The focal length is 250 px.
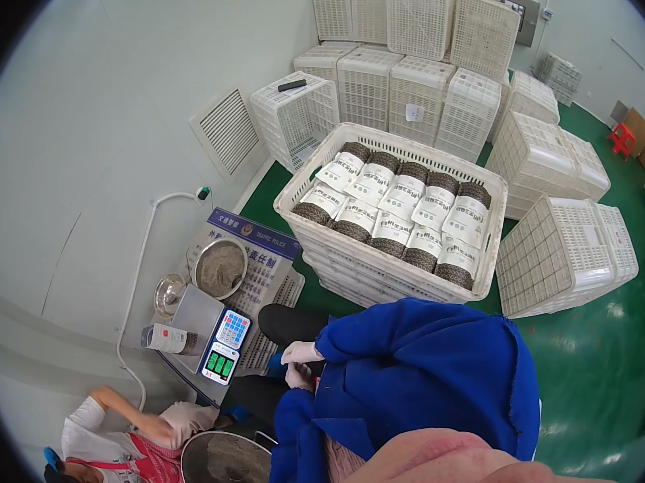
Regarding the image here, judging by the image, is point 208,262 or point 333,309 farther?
point 333,309

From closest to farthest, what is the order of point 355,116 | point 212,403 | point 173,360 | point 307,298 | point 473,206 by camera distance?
point 473,206
point 212,403
point 173,360
point 307,298
point 355,116

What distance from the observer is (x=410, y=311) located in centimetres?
36.2

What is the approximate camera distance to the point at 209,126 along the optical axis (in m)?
1.169

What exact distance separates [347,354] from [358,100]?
1.677 meters

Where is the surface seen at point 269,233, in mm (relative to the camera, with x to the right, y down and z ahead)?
(-233, -33, 1066)

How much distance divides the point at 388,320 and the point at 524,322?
1.137m

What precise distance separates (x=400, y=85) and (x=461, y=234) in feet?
3.947

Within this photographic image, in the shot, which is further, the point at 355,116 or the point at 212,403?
the point at 355,116

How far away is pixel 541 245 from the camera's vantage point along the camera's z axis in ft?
2.389

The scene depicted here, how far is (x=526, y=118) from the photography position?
90.4cm

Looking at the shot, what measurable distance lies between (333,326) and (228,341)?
0.482 m

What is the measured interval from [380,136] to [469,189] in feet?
1.148

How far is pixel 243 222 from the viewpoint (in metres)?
1.131

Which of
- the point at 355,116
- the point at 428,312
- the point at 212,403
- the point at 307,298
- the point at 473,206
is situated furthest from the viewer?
the point at 355,116

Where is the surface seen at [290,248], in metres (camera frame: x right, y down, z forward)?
(-0.133, 0.029, 1.015)

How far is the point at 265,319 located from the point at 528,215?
1166mm

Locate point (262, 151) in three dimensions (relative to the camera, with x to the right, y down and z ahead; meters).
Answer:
(-0.438, -0.648, 1.674)

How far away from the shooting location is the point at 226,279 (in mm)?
951

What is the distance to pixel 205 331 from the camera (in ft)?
2.583

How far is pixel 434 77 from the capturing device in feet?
3.762

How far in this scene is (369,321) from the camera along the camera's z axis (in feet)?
1.560

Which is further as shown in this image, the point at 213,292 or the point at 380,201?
the point at 213,292
